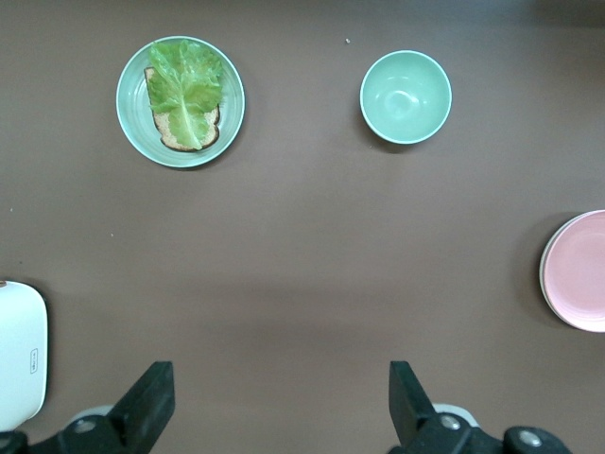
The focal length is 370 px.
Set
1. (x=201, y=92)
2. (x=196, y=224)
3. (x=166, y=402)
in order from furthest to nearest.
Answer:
(x=196, y=224) > (x=201, y=92) > (x=166, y=402)

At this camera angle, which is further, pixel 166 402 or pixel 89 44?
pixel 89 44

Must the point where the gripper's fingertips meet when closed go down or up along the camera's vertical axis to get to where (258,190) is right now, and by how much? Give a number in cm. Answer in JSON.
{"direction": "up", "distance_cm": 12.8}

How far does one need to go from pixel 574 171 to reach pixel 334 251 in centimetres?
41.2

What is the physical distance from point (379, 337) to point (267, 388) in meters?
0.21

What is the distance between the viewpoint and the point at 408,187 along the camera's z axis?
593mm

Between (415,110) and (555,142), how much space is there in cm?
23.8

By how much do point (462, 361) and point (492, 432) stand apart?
0.446 ft

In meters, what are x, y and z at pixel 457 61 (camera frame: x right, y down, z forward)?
(0.242, -0.270, 0.579)

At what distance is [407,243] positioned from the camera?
1.965 ft

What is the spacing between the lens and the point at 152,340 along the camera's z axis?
61.2 centimetres

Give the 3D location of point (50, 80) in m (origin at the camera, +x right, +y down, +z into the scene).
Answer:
(-0.410, -0.242, 0.584)

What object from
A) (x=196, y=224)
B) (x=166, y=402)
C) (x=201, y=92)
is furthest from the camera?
(x=196, y=224)

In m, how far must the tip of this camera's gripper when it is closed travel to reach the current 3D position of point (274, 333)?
0.46

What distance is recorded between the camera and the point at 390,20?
0.57 m

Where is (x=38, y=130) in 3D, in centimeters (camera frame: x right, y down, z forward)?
(-43.4, -16.4, 58.9)

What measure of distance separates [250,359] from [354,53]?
0.53m

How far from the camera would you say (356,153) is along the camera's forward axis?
1.935 ft

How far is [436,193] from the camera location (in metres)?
0.59

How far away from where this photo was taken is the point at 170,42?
560 millimetres

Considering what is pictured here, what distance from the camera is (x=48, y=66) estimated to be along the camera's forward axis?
1.910 feet

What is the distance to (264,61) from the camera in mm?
580

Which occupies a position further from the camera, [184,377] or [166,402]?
[184,377]

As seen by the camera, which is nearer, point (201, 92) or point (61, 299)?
point (201, 92)

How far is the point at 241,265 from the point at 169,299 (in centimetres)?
13.4

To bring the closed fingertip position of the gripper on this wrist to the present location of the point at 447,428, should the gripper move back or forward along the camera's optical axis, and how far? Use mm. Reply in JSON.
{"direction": "back", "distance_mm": 64}

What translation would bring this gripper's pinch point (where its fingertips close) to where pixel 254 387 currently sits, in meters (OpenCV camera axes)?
(-0.075, 0.201, 0.452)
